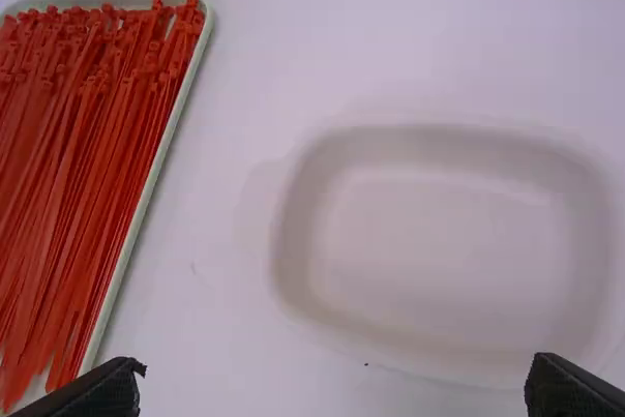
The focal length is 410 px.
**Question:** Give the lateral move that would center the gripper on the white dish near (445, 245). Answer in cm.
**Answer:** right: 7.0

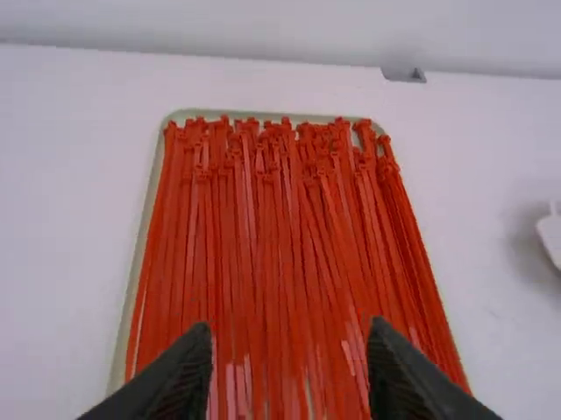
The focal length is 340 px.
**Question:** Give the lateral move that would center the gripper on the pale tray near (147, 211). Answer in cm.
**Answer:** left: 13.0

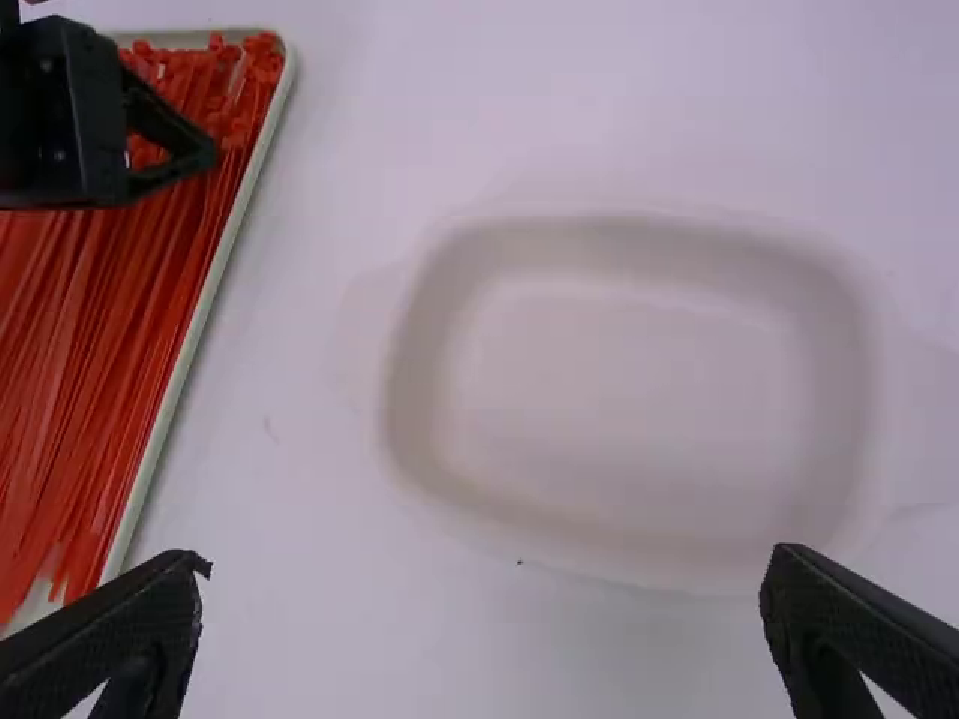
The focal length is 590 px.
**Question:** Give the lateral move that would center the gripper on the empty dish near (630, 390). Answer in cm.
**Answer:** right: 6.4

